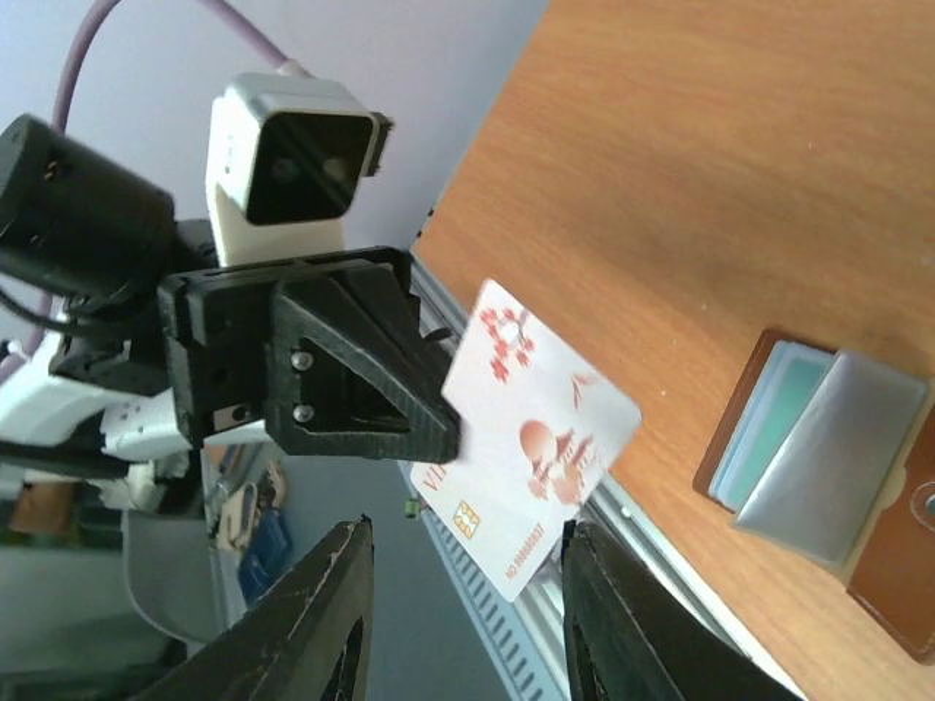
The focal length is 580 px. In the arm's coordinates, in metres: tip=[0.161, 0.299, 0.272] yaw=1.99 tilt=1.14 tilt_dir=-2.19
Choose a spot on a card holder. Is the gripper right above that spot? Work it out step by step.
Card holder: pixel (887, 576)
Spot straight below the gripper: (891, 593)
Offset right in the image ~ -0.001 m
Offset up in the image ~ 0.007 m
Image right, in the arm's axes = (cos(yaw), sin(yaw)) = (cos(1.99), sin(1.99)) = (-0.407, 0.913)
Image up, in the arm's axes = (-sin(yaw), cos(yaw)) = (-0.913, -0.407)
Move = offset right * image right + offset up * image up = -0.001 * (-0.407, 0.913) + 0.007 * (-0.913, -0.407) = (-0.006, -0.004) m
Target = tip + move = (0.161, 0.299) + (-0.006, -0.004) = (0.155, 0.295) m
Distance to move = sqrt((-0.006)**2 + (-0.004)**2) = 0.007 m
Lined up (within 0.02 m)? 0.007 < 0.02, so yes
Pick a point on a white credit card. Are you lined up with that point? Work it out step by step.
White credit card: pixel (547, 424)
Spot straight below the gripper: (891, 593)
Offset right in the image ~ -0.015 m
Offset up in the image ~ 0.035 m
Image right, in the arm's axes = (cos(yaw), sin(yaw)) = (cos(1.99), sin(1.99)) = (-0.407, 0.913)
Image up, in the arm's axes = (-sin(yaw), cos(yaw)) = (-0.913, -0.407)
Move = offset right * image right + offset up * image up = -0.015 * (-0.407, 0.913) + 0.035 * (-0.913, -0.407) = (-0.026, -0.028) m
Target = tip + move = (0.161, 0.299) + (-0.026, -0.028) = (0.135, 0.271) m
Distance to move = sqrt((-0.026)**2 + (-0.028)**2) = 0.038 m
Lined up (within 0.02 m)? 0.038 >= 0.02, so no
